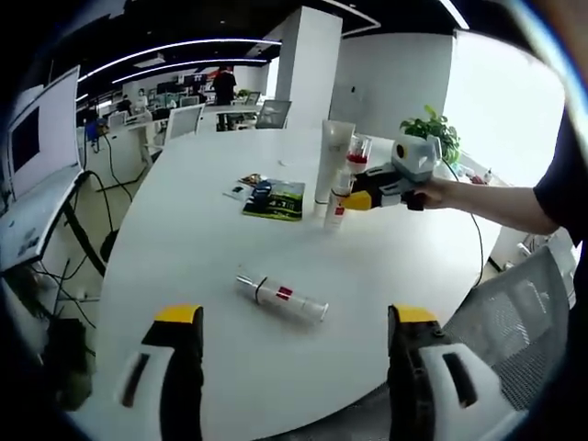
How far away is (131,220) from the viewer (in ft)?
1.013

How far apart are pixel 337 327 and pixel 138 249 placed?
1.124 feet

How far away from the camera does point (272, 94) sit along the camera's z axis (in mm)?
5012

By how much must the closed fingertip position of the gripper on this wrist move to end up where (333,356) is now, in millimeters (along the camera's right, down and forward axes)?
(43, 102, 51)

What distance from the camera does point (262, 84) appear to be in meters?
5.095

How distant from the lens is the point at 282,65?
7.755 ft

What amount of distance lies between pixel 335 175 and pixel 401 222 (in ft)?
0.682

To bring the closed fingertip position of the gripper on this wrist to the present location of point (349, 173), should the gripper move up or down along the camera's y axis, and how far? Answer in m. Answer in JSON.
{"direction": "up", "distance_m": 0.123}

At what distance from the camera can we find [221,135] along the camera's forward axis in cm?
87.2

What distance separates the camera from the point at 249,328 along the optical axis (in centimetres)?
19.5

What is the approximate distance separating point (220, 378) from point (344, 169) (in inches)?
12.77

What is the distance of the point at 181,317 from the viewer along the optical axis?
0.264 ft

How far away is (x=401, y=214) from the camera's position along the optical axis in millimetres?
434

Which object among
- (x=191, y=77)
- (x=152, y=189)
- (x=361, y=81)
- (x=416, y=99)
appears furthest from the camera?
(x=191, y=77)

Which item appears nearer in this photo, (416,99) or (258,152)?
(258,152)

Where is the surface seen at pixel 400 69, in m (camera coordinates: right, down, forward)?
(1.545, -2.278, 1.935)

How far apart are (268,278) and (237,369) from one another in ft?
0.384

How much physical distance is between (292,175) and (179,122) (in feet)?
4.757

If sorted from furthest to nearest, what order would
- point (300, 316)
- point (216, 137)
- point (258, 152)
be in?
point (216, 137) → point (258, 152) → point (300, 316)

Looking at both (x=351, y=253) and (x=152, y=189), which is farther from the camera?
(x=152, y=189)

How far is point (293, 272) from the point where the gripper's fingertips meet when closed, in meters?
0.147

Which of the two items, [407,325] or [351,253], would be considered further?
[351,253]

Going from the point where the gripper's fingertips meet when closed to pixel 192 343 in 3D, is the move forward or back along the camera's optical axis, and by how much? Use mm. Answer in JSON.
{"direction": "back", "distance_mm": 59}

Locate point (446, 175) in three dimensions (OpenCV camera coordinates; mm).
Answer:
(832, -251, 831)

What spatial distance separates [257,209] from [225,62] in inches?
258.80

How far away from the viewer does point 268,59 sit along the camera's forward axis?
4.604 metres

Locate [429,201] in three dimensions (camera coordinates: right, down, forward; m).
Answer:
(0.233, -0.034, 0.285)
